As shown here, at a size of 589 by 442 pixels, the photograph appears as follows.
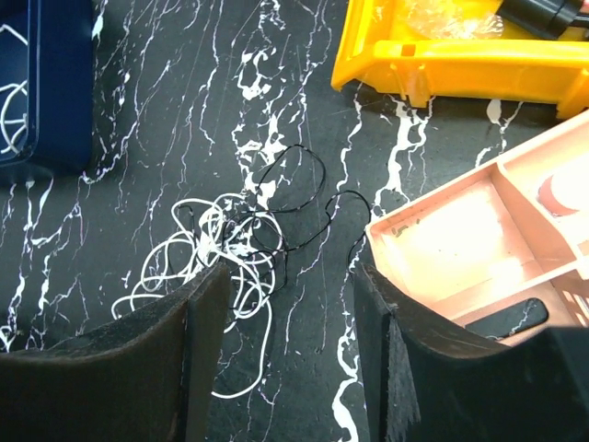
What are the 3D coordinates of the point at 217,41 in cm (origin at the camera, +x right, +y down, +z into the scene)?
(-6.5, -15.2, 34.1)

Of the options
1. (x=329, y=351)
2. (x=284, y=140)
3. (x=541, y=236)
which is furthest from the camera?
(x=284, y=140)

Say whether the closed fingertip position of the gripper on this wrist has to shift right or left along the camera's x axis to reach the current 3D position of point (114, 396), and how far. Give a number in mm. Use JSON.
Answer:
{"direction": "left", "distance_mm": 26}

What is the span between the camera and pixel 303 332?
292 mm

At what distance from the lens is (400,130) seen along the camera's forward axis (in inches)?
10.93

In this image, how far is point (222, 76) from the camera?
0.336 metres

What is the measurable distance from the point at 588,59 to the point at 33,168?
413 millimetres

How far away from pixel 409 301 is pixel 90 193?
359 millimetres

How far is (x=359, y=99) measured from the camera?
0.290m

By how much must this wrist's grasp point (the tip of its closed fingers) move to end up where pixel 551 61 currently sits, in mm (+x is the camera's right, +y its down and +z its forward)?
(120, -93, 28)

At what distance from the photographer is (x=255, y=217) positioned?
0.314 m

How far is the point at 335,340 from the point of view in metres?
0.283

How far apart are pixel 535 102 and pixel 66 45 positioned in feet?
1.276

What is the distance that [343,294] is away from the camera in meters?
0.284

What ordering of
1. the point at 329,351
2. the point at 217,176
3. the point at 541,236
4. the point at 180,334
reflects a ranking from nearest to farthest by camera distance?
the point at 180,334
the point at 541,236
the point at 329,351
the point at 217,176

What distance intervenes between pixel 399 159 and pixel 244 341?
0.179 metres

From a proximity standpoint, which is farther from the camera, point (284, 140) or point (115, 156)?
point (115, 156)

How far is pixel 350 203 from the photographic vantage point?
28.7cm

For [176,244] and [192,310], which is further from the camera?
[176,244]

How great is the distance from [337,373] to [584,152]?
20.5 cm

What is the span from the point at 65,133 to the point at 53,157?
0.025m

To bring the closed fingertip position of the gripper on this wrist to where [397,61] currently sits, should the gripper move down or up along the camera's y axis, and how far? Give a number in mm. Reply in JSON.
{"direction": "up", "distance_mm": 102}

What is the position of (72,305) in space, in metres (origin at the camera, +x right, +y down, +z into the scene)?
(-0.208, 0.079, 0.378)

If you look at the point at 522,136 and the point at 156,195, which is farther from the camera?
the point at 156,195

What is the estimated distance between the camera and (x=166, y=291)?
0.340 metres

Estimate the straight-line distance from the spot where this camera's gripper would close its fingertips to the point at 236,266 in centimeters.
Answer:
17.4

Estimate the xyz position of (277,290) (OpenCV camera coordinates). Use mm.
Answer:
(-13, 53, 302)
